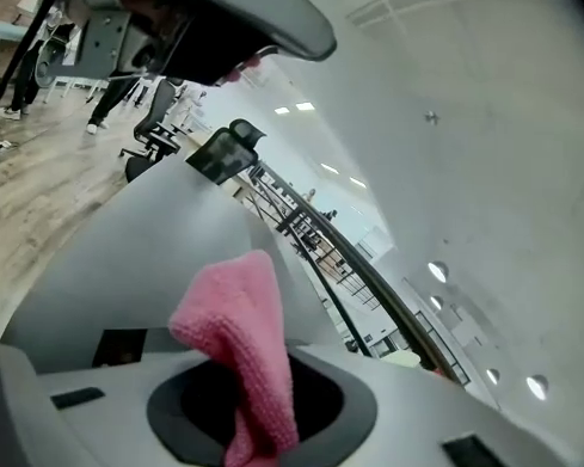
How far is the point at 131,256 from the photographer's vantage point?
0.21m

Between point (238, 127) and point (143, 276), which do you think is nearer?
point (143, 276)

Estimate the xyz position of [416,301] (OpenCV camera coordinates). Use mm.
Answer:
(4721, 2432, 5943)

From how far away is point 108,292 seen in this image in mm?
143

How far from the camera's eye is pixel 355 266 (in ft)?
2.81

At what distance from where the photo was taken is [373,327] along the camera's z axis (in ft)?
20.80

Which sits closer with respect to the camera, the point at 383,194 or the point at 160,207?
the point at 160,207

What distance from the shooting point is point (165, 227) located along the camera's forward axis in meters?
0.32

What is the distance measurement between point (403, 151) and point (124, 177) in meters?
4.06

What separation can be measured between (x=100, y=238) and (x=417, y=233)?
213.61 inches

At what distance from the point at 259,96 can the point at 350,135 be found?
5048 mm

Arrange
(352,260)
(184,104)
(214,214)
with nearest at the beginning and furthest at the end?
1. (214,214)
2. (352,260)
3. (184,104)

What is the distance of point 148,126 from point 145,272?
6.834ft

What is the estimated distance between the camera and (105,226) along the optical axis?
7.66 inches

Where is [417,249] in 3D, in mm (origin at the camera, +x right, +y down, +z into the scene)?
(3586, 385, 4723)

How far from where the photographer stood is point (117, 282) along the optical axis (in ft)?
0.53

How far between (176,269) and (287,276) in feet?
1.47

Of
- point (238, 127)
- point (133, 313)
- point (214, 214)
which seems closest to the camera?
point (133, 313)

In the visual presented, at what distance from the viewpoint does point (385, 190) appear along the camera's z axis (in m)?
3.46

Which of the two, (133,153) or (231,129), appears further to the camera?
(133,153)

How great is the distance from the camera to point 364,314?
20.646 feet

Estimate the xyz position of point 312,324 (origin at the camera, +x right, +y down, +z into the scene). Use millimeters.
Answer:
(69, 284, 529)

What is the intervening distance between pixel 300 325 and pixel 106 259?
46.6cm
